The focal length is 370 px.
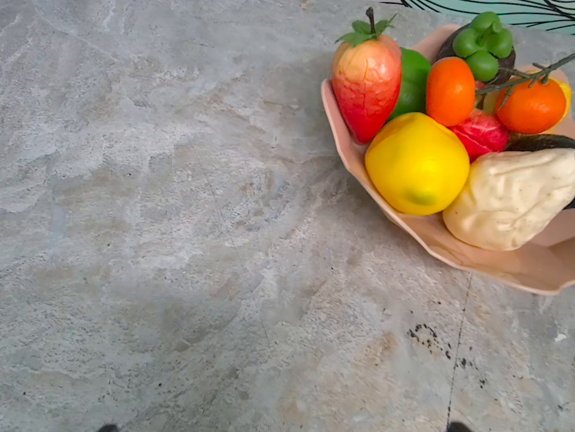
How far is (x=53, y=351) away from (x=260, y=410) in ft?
0.406

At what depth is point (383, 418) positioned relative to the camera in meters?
0.224

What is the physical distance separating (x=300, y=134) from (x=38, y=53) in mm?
249

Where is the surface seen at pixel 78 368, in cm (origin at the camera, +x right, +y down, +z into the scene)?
(-11.9, 8.2, 21.0)

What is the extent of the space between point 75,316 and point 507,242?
0.948 ft

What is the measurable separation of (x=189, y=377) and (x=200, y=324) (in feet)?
0.100

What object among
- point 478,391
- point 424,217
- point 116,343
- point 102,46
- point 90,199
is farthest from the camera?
point 102,46

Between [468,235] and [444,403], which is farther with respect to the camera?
[468,235]

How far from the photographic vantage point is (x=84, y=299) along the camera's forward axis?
231 millimetres

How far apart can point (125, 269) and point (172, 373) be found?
0.073 metres

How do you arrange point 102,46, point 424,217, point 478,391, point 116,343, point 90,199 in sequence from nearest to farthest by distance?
point 116,343
point 478,391
point 90,199
point 424,217
point 102,46

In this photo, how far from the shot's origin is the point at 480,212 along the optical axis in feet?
0.859

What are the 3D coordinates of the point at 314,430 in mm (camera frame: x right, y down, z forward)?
(16, 116, 215)

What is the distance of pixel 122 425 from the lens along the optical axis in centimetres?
19.9

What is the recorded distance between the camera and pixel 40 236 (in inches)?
9.79

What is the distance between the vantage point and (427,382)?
24.1 centimetres

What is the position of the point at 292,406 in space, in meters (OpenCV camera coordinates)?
(0.003, 0.105, 0.219)

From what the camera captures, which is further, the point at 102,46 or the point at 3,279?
the point at 102,46

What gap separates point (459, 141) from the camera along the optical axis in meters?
0.266

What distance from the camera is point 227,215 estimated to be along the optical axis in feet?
0.927

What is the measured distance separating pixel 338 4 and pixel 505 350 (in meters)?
0.413

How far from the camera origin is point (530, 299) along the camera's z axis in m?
0.290
